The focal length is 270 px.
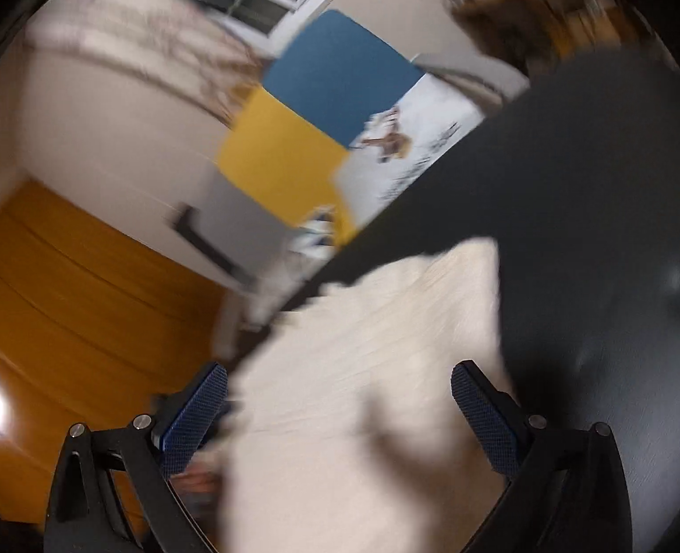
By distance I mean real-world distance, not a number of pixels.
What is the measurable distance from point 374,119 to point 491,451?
0.824m

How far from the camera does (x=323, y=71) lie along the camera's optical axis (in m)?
0.692

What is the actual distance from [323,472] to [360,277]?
22.3 centimetres

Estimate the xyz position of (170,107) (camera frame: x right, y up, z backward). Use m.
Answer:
(-0.786, 0.799, -0.905)

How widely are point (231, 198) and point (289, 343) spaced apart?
2.807 feet

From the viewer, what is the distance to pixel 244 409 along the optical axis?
40.6 cm

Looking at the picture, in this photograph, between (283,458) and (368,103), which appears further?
(368,103)

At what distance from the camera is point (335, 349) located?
11.28 inches

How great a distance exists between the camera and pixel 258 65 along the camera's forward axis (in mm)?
753

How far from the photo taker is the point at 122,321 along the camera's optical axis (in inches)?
44.33

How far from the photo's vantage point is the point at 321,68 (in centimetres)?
68.8

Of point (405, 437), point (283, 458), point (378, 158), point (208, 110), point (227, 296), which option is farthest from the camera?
point (227, 296)

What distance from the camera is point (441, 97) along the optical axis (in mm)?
531

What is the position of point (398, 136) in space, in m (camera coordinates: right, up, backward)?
(0.148, 0.354, -0.616)

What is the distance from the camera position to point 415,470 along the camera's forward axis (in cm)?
14.0

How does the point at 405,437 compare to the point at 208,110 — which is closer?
the point at 405,437

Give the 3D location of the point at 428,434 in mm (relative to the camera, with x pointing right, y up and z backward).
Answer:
(58, -102, -149)

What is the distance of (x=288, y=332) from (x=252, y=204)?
0.774 meters

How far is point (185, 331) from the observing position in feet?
4.559

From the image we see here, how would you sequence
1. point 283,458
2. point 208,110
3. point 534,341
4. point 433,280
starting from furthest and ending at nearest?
point 208,110, point 283,458, point 433,280, point 534,341

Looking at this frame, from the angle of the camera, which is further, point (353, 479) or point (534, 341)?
point (353, 479)

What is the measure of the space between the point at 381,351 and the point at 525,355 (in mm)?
124

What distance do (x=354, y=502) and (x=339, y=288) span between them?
250mm
